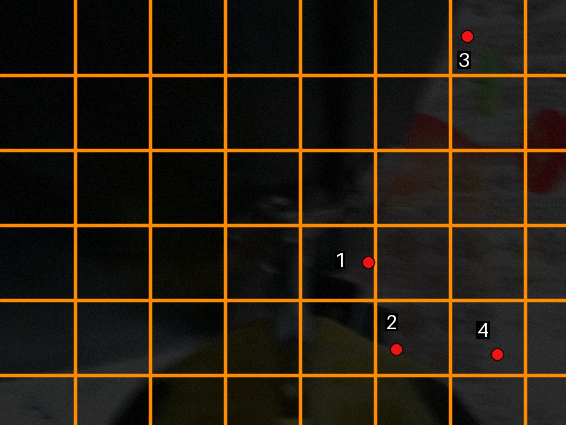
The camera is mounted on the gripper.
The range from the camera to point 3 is 54.0cm.
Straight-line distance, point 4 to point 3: 54.1cm.
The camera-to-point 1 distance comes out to 68.8cm.
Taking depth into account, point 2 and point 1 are 16.7cm apart.
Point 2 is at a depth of 62.8cm.
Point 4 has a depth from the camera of 60.5cm.
